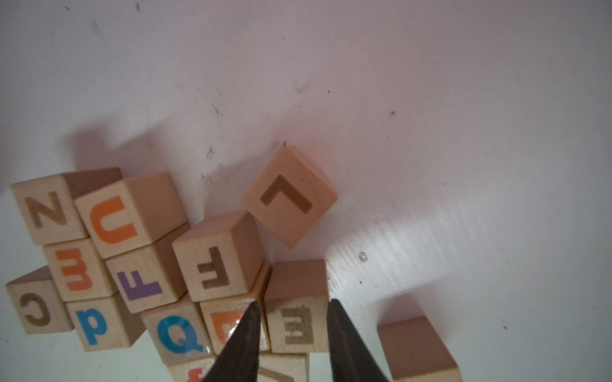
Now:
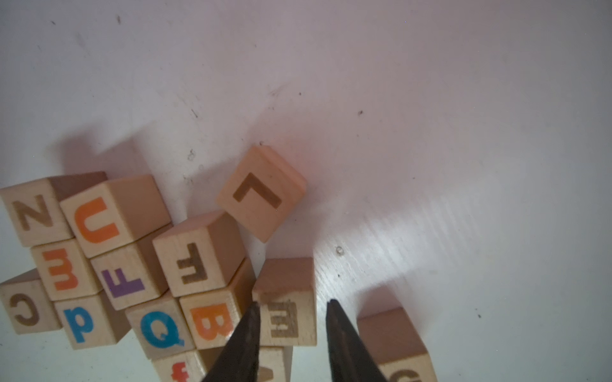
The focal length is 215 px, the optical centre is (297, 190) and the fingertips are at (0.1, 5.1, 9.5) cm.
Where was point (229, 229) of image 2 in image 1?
[250, 232]
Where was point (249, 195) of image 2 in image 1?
[277, 199]
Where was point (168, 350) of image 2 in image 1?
[185, 356]
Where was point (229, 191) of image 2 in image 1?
[256, 194]
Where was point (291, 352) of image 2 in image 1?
[308, 360]
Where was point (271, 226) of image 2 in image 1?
[299, 232]
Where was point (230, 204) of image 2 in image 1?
[256, 207]
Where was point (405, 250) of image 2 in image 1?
[431, 258]
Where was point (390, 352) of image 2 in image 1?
[416, 364]
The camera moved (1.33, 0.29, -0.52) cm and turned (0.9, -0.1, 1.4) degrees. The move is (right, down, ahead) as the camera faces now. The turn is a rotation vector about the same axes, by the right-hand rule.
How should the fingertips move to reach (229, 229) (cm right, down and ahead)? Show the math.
Same point in image 1: (250, 232)
Lens distortion: small
Without the rotation = (250, 232) rotated by (-0.9, 0.1, -1.4) degrees = (251, 237)
Disparity in x = 251 - 229 = 22 px
Pixels from centre = 251 - 297 = -46 px
Depth = (focal length × move right - pixels from centre × move ahead) / disparity = (215 × 1.33 - (-46) × (-0.52)) / 22 = (285.95 - 23.92) / 22 = 262.03 / 22 = 11.9 cm
Right of the camera ≈ -3.7 cm
Down from the camera ≈ 2.0 cm
From the fingertips = (right, down, depth) - fingertips = (-3.7, 2.0, 11.9) - (0.1, 5.1, 9.5) = (-3.8, -3.1, 2.4) cm
Would closing now pinch that exact spot? no
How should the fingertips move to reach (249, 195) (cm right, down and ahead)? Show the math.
Same point in image 1: (277, 199)
Lens distortion: small
Without the rotation = (277, 199) rotated by (-0.9, 0.1, -1.4) degrees = (278, 203)
Disparity in x = 278 - 249 = 29 px
Pixels from centre = 278 - 297 = -19 px
Depth = (focal length × move right - pixels from centre × move ahead) / disparity = (215 × 1.33 - (-19) × (-0.52)) / 29 = (285.95 - 9.88) / 29 = 276.07 / 29 = 9.5 cm
Right of the camera = (x - centre x) × depth / focal length = (249 - 297) × 9.5 / 215 = -2.1 cm
Down from the camera = (y - centre y) × depth / focal length = (195 - 190) × 9.5 / 215 = 0.2 cm
From the fingertips = (right, down, depth) - fingertips = (-2.1, 0.2, 9.5) - (0.1, 5.1, 9.5) = (-2.2, -4.9, 0.0) cm
Would closing now pinch that exact spot? no
